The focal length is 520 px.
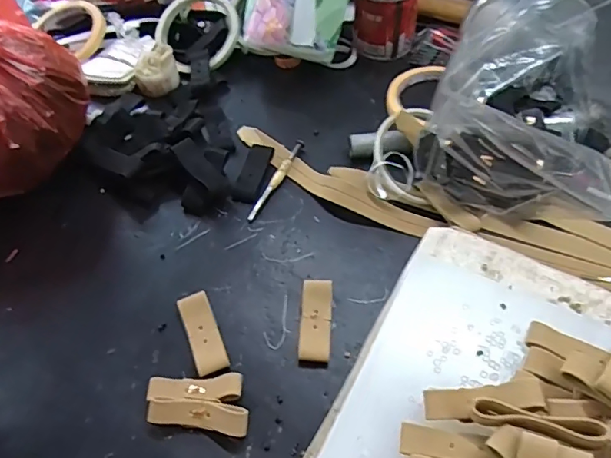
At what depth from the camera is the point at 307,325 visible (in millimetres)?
360

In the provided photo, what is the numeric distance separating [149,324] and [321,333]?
0.124 meters

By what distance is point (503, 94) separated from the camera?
1.483 feet

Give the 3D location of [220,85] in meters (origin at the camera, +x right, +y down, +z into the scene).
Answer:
(-0.088, -0.147, 0.525)

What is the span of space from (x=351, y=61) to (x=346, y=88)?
0.117ft

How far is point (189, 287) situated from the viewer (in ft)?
1.256

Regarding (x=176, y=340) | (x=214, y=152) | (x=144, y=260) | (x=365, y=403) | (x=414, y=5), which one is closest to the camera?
(x=365, y=403)

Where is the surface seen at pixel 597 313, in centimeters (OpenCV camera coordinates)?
(18.5, 5.4, 33.3)

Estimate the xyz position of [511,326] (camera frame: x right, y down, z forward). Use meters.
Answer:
(0.121, 0.057, 0.308)

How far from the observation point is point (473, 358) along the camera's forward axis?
0.975 ft

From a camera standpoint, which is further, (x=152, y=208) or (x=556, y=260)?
(x=152, y=208)

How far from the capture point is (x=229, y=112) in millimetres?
507

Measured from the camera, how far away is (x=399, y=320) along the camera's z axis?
312mm

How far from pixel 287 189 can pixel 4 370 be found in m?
0.249

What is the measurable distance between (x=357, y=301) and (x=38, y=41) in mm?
314

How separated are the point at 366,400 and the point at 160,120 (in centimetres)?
31.6

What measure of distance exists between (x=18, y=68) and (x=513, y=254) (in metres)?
0.386

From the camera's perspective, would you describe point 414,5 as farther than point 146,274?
Yes

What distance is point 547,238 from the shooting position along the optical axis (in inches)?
15.86

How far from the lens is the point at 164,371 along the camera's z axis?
34.6 centimetres

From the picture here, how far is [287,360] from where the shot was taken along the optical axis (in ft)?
1.151

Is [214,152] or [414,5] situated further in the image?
[414,5]

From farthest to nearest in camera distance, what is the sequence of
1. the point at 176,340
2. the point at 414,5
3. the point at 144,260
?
the point at 414,5, the point at 144,260, the point at 176,340
